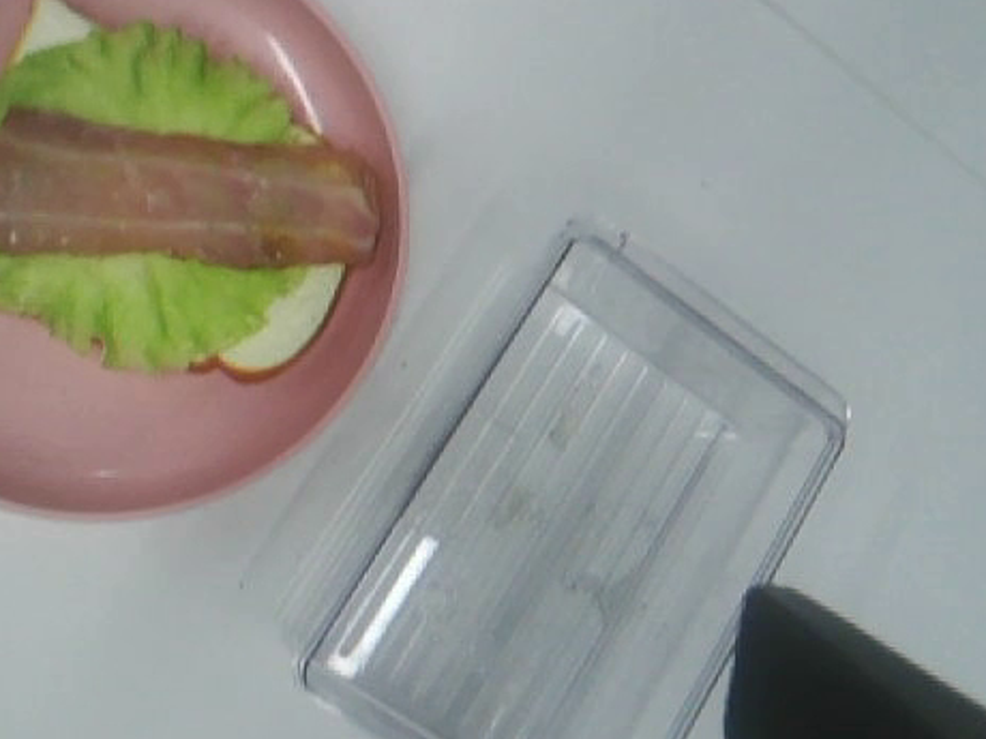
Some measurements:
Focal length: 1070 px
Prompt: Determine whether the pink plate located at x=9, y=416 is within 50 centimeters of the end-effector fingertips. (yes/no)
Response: Yes.

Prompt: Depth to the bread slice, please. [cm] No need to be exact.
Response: Maybe 37 centimeters.

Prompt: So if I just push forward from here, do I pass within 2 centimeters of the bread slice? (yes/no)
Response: No.

